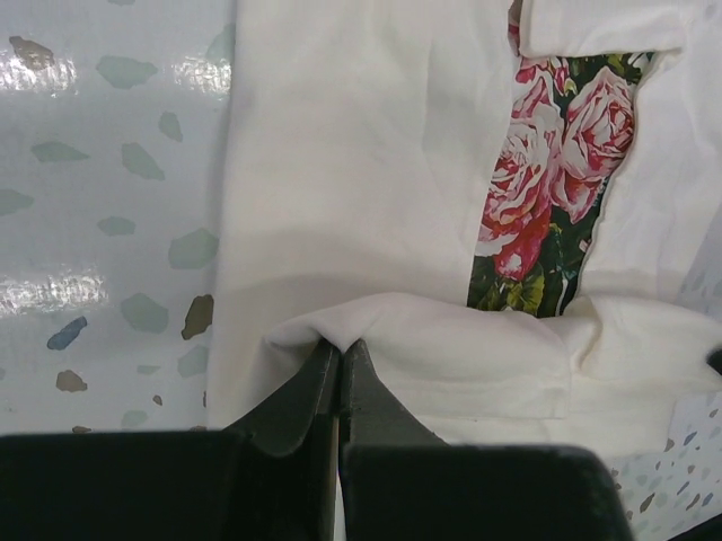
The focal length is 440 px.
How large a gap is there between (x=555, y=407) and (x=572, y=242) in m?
0.090

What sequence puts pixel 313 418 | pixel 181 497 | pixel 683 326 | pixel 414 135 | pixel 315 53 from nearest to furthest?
pixel 181 497 → pixel 313 418 → pixel 315 53 → pixel 414 135 → pixel 683 326

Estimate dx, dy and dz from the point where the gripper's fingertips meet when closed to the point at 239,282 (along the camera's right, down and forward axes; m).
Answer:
(-0.042, -0.021, 0.023)

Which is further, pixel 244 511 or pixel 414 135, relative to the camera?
pixel 414 135

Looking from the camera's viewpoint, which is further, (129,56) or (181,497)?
(129,56)

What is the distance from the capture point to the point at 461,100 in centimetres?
18.0

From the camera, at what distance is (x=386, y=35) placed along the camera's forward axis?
169mm

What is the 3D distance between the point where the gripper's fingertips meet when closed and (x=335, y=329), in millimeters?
7

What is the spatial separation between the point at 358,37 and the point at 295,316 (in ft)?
0.366

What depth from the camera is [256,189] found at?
0.544 ft

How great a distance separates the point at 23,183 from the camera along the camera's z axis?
0.141 metres

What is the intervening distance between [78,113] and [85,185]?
0.023 meters

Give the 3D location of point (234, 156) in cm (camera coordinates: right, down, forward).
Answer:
(-4.9, -4.3, 16.1)

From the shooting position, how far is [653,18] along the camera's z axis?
0.214 metres

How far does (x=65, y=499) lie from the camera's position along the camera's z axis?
0.099ft

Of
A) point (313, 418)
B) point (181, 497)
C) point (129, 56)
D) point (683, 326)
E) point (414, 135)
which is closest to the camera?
point (181, 497)

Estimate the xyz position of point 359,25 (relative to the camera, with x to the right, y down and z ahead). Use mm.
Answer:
(-3, -94, 164)

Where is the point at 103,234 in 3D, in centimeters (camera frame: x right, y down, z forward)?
(-9.3, -1.4, 15.4)

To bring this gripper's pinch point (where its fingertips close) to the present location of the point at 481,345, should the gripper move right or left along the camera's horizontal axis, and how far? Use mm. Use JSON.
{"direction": "right", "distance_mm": 55}

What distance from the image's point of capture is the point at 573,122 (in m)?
0.214

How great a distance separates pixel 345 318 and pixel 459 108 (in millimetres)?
99

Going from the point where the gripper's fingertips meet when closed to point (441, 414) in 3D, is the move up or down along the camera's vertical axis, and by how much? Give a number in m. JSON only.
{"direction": "down", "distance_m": 0.037}

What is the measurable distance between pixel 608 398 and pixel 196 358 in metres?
0.215

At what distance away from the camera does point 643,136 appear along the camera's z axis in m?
0.235

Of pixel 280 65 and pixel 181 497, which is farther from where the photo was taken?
pixel 280 65

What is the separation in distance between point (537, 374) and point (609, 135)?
130mm

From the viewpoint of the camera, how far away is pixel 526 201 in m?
0.219
